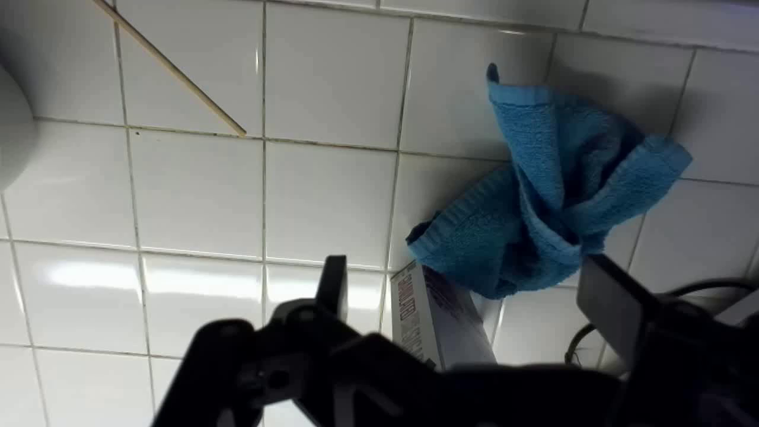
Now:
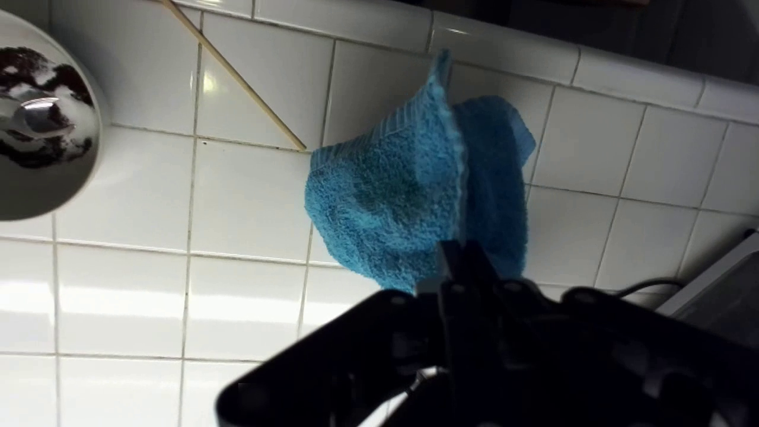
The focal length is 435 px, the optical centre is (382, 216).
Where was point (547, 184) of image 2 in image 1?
hidden
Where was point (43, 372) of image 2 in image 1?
[23, 362]
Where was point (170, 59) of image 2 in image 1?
[86, 41]
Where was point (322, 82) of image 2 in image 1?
[254, 54]
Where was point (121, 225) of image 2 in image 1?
[69, 221]
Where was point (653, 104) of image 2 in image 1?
[704, 46]
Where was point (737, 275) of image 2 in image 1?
out of view
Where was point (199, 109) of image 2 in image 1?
[126, 97]
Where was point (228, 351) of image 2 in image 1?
hidden
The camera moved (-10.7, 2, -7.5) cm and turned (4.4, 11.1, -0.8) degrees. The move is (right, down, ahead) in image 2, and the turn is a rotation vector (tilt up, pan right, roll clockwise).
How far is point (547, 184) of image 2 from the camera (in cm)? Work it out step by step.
Same point in image 1: hidden, so can't triangulate
Estimated depth ≈ 46.5 cm
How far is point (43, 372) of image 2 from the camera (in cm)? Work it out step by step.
Same point in image 1: (23, 362)
Lens distortion: small
Corrected for the turn = (23, 362) rotated by (-4.4, -11.1, 0.8) degrees = (-168, 431)
Shift in x = -168 − 43 = -211 px
Pixels from centre = -168 − 382 = -550 px
Depth = (focal length × move right − pixels from centre × move ahead) / shift = (435 × (-10.7) − (-550) × (-7.5)) / (-211) = (-4654.5 − 4125) / (-211) = -8779.5 / (-211) = 41.6 cm
